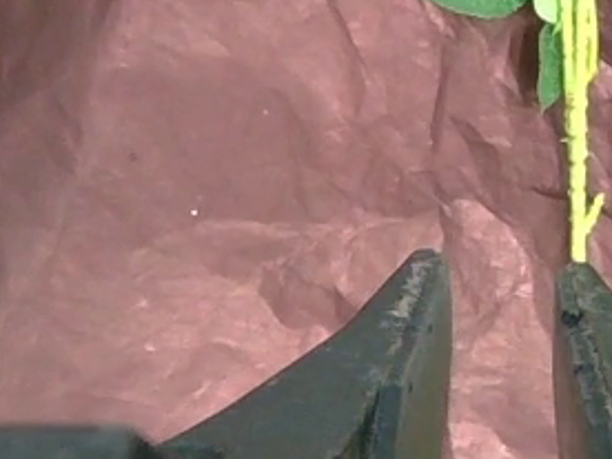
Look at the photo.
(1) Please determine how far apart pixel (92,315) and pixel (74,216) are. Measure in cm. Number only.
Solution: 2.8
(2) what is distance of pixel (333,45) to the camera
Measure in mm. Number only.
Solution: 305
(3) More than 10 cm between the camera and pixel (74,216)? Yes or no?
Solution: Yes.
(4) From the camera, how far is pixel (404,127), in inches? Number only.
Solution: 12.2
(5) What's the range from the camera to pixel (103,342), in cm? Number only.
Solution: 28.5
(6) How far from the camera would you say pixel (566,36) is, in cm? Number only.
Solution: 30.8
